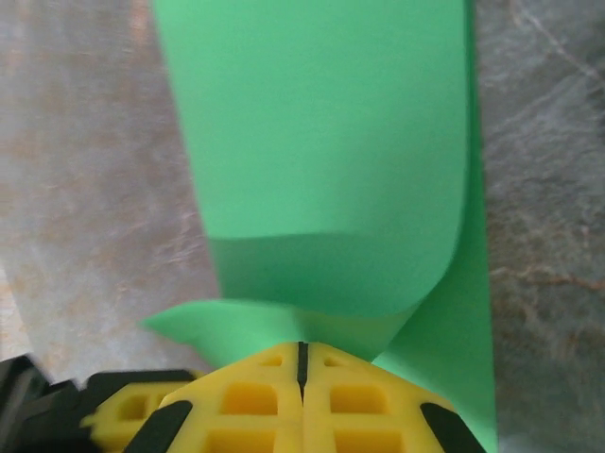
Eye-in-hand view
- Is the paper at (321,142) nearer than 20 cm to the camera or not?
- yes
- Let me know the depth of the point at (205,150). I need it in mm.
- approx. 123 mm
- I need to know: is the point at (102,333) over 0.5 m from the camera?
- no
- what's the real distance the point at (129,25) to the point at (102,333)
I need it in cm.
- approx. 22 cm
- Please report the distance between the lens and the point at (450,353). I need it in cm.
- approx. 8 cm
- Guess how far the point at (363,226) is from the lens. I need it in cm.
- approx. 9 cm
